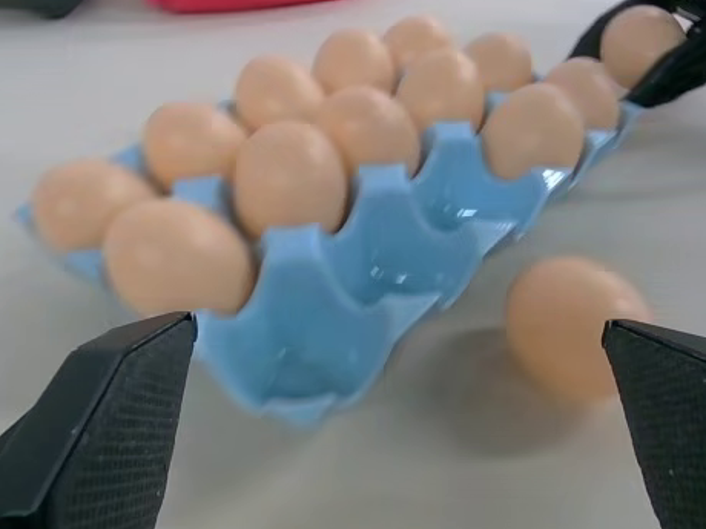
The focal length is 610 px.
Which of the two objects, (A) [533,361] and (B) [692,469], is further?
(A) [533,361]

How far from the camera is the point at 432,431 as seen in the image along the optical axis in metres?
0.165

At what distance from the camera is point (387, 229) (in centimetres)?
19.9

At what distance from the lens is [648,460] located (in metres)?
0.087

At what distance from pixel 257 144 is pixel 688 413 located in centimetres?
15.4

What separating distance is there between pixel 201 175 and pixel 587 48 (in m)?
0.217

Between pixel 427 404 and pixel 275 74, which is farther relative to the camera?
pixel 275 74

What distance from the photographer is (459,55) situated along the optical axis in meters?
0.260

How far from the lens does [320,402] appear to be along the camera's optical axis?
0.135 m

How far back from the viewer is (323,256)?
0.575ft

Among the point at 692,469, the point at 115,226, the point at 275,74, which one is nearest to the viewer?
the point at 692,469

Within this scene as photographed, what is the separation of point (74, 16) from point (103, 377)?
1.658 feet

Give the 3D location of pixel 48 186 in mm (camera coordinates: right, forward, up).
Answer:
(-94, 188, 24)

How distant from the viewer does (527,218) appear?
209 millimetres

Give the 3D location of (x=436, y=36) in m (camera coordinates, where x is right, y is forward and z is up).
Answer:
(0.042, 0.311, 0.115)

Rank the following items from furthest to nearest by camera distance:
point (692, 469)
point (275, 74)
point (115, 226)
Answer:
point (275, 74) → point (115, 226) → point (692, 469)

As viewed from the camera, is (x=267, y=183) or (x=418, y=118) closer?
(x=267, y=183)

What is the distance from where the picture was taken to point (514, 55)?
0.934 ft

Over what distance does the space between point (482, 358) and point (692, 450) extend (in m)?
0.112

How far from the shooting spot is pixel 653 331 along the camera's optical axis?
9.1cm

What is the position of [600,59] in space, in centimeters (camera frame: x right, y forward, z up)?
(12.4, 30.7, 10.3)

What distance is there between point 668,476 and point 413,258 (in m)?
0.123

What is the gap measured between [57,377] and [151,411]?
14 millimetres
